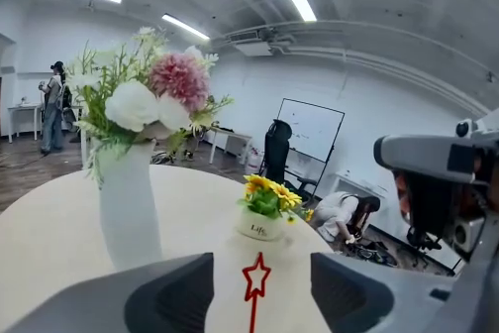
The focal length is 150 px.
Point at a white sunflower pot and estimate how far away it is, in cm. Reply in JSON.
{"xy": [253, 225], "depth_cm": 38.1}
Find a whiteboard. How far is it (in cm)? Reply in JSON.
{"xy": [316, 125], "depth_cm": 237.8}
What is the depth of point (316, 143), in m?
2.41
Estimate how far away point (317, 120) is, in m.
2.36
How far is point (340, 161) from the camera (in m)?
2.62
